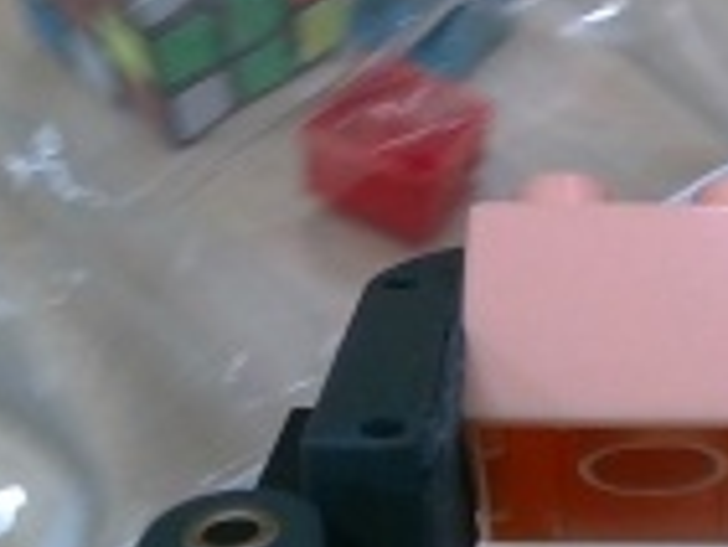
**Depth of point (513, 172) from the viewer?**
272 mm

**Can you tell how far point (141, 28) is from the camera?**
247 mm

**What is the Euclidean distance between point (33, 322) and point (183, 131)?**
57 mm

